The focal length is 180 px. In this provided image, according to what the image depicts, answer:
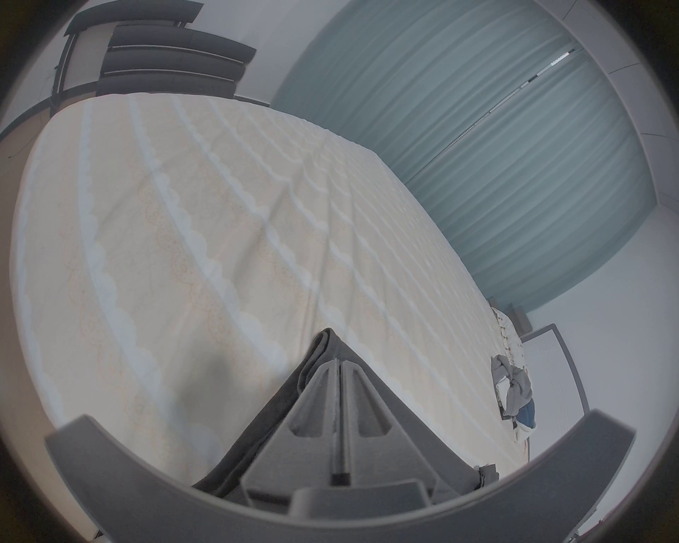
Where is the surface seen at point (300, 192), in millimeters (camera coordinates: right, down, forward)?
(-55, -117, 256)

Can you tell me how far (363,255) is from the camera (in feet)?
0.916

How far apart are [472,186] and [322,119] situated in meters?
1.398

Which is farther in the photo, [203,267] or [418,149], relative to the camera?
[418,149]

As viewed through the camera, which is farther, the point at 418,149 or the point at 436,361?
the point at 418,149

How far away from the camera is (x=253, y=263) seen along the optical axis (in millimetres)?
154

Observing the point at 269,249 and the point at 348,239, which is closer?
the point at 269,249

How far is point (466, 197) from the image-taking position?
1181mm

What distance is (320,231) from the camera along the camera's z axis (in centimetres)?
23.8

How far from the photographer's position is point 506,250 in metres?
1.185

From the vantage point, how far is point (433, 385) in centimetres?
23.1

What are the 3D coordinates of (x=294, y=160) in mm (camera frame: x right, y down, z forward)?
(-79, -204, 300)

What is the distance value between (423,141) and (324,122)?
88.3cm

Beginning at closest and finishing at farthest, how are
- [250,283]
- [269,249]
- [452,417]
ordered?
[250,283], [269,249], [452,417]

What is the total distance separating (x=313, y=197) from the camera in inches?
10.69

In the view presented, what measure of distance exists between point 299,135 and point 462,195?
134.5cm

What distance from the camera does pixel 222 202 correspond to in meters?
0.161

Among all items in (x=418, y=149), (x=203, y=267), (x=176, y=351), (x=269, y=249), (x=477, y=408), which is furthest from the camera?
(x=418, y=149)

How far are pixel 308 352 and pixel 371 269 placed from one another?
16.5cm

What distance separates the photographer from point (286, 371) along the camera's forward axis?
12.7 centimetres

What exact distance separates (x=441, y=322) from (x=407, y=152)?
139.6 centimetres

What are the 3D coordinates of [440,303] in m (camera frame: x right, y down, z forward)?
(0.243, 0.077, 0.400)

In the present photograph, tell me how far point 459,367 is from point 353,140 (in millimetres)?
1690
